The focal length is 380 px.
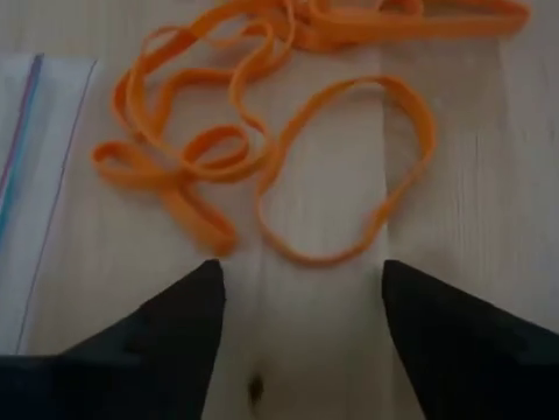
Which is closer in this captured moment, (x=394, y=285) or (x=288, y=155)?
(x=394, y=285)

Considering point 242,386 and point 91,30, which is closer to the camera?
point 242,386

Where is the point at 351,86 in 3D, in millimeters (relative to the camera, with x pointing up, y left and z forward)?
(41, -24, 127)

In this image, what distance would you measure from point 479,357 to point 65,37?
6.02 inches

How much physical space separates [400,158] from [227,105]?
5.8 centimetres

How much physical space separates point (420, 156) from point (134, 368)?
4.01 inches

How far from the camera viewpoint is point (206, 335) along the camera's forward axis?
88 mm

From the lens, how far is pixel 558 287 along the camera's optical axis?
0.11m

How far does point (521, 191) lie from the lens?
119 millimetres

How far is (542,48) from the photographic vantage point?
0.14 meters

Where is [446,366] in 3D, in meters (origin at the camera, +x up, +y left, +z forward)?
(-0.032, -0.034, 0.076)

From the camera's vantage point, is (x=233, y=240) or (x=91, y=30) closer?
(x=233, y=240)

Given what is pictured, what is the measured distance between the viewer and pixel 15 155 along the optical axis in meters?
0.12

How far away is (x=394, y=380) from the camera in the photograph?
10.1 cm

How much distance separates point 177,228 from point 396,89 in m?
0.08

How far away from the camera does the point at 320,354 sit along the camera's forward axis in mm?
103

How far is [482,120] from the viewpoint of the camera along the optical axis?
12.5cm
